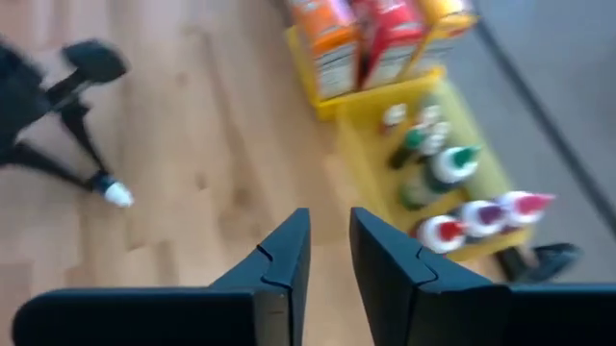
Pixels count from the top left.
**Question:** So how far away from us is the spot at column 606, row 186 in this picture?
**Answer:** approximately 133.2cm

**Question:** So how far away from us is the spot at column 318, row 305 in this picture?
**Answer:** approximately 30.1cm

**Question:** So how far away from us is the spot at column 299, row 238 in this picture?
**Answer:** approximately 8.0cm

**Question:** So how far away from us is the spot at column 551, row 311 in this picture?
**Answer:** approximately 3.5cm

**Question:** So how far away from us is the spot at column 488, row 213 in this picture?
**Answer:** approximately 23.7cm

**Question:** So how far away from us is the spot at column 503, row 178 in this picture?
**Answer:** approximately 29.1cm

